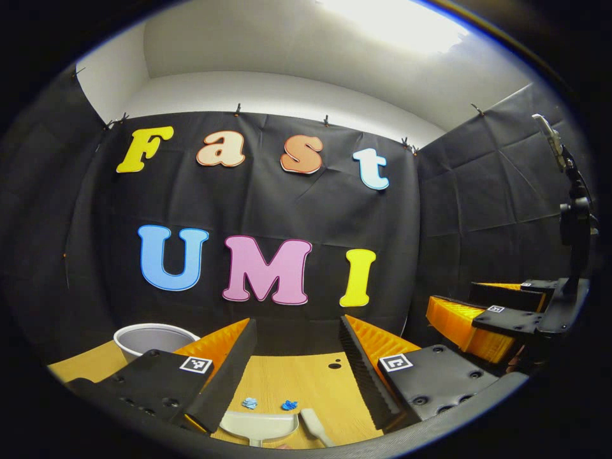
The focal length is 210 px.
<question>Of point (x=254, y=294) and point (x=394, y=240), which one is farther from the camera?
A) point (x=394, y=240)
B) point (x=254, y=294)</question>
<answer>A</answer>
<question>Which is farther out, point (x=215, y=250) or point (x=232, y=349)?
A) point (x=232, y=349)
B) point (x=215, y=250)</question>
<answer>B</answer>
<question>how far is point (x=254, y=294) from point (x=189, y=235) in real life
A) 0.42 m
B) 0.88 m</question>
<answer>A</answer>
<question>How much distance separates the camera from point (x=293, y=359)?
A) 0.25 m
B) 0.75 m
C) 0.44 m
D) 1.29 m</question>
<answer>B</answer>
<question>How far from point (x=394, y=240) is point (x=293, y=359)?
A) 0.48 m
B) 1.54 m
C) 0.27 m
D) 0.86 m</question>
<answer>D</answer>
